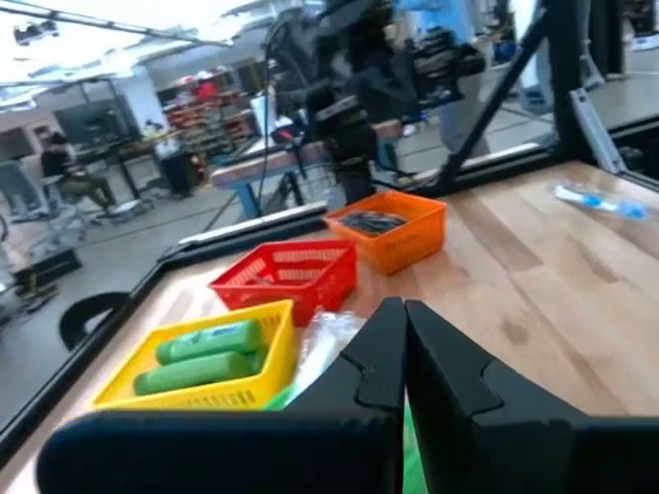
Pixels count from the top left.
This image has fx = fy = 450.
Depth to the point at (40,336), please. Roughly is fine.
2.8 metres
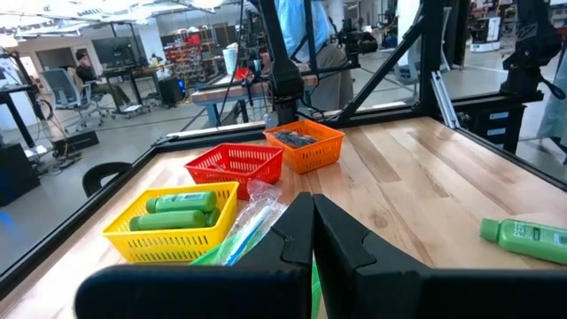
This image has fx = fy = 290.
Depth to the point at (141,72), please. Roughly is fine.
4.2 metres
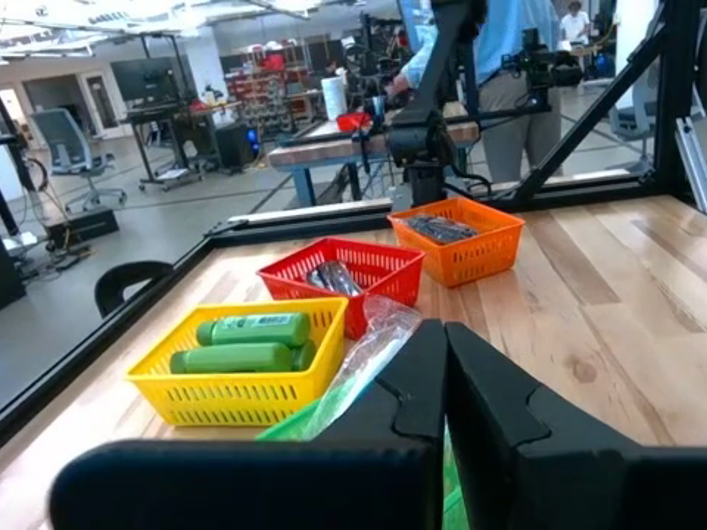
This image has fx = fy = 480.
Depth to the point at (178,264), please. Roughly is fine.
0.7 metres
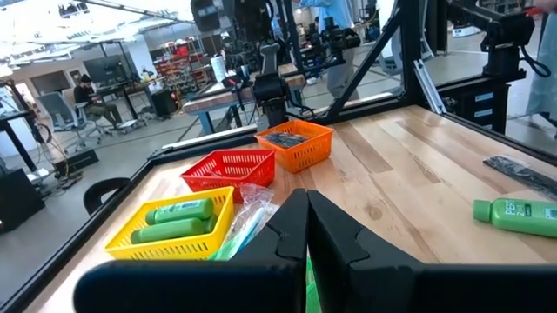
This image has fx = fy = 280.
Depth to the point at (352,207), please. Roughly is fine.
0.4 metres
